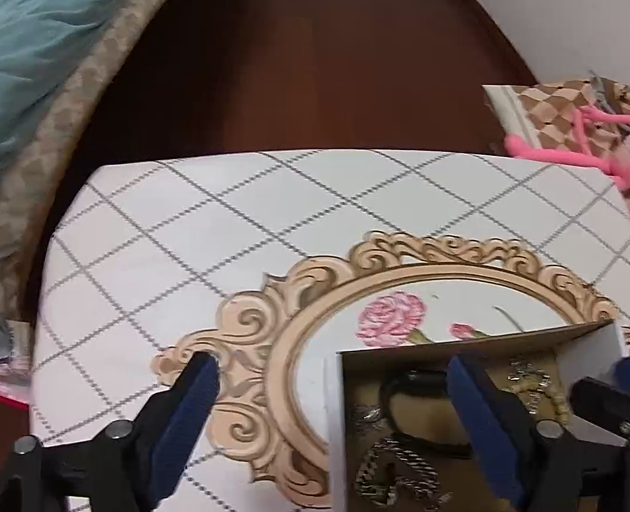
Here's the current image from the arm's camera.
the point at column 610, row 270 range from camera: 24.8 centimetres.
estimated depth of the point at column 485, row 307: 23.7 centimetres.
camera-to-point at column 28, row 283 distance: 35.6 centimetres.
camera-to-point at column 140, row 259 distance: 25.4 centimetres.
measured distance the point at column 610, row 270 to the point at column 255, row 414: 32.0 centimetres.
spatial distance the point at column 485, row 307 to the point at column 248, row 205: 19.2 centimetres.
